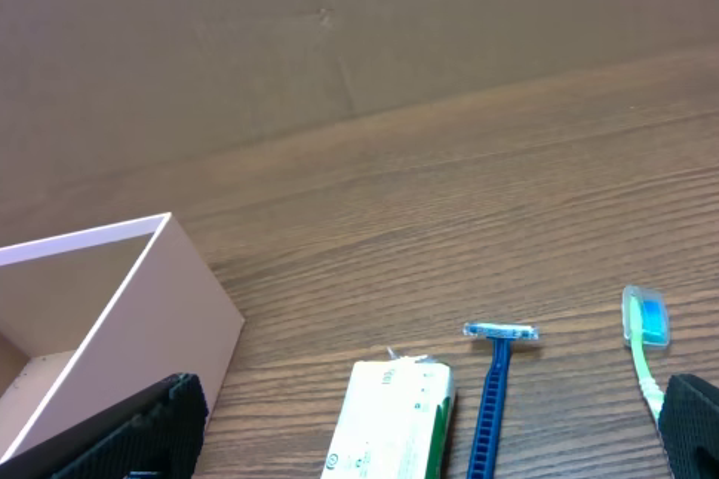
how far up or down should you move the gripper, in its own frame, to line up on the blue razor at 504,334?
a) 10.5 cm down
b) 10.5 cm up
a
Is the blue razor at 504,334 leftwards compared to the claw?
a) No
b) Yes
a
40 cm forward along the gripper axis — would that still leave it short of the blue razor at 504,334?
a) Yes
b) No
b
